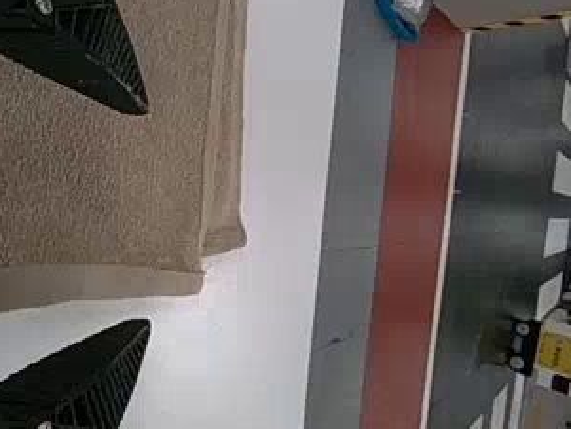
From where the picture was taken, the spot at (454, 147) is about 8.7 ft away.
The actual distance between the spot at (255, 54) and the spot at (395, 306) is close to 7.1 ft.
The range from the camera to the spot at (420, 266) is 8.0 ft.
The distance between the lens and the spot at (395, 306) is 7.4 ft.
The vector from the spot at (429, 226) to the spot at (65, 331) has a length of 8.1 ft.
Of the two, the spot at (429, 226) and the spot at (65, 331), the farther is the spot at (429, 226).
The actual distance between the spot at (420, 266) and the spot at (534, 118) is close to 9.3 ft.
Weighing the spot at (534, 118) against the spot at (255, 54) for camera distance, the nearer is the spot at (255, 54).
